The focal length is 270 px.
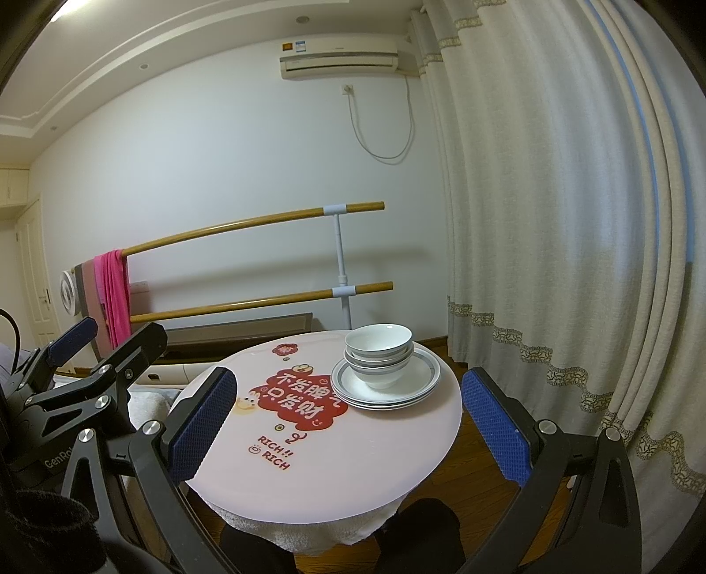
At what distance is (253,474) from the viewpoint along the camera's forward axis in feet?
1.052

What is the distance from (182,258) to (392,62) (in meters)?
2.154

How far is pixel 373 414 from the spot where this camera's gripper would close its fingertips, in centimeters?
36.4

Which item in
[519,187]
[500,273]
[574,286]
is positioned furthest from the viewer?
[500,273]

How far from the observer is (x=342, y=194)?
5.917ft

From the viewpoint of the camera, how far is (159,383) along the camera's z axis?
59.67 inches

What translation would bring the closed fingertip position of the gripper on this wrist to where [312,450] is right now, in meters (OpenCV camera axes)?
(-0.057, 0.214, 0.245)

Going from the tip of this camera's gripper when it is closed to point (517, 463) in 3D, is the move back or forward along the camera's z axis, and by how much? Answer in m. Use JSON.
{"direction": "back", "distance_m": 0.067}

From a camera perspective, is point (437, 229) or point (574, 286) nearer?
point (574, 286)

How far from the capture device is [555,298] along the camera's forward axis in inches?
34.91

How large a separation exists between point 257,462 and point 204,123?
2.123 meters

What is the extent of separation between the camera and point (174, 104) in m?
1.438

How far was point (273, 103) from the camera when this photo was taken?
1.586 meters

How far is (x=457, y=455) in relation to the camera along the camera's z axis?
0.999 metres

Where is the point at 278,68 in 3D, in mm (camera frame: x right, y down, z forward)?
(-532, -1693, 1514)

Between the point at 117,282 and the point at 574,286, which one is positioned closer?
the point at 574,286

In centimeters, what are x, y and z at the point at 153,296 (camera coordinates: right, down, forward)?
(-151.2, 4.1, 172.6)

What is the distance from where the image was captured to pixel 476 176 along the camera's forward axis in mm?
1315

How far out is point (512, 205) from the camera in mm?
1089

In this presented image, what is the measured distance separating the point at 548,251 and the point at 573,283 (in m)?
0.188

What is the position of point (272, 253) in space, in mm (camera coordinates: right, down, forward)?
(-512, -256, 1801)

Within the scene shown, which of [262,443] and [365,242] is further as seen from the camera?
[365,242]

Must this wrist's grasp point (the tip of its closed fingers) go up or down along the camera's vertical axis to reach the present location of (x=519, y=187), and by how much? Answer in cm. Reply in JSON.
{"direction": "up", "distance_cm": 51.2}

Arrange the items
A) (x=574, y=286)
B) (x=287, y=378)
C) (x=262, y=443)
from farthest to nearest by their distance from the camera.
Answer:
(x=574, y=286), (x=287, y=378), (x=262, y=443)

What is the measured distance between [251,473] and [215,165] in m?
1.912

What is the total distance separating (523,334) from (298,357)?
1.045 meters

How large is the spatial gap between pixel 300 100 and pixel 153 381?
2286mm
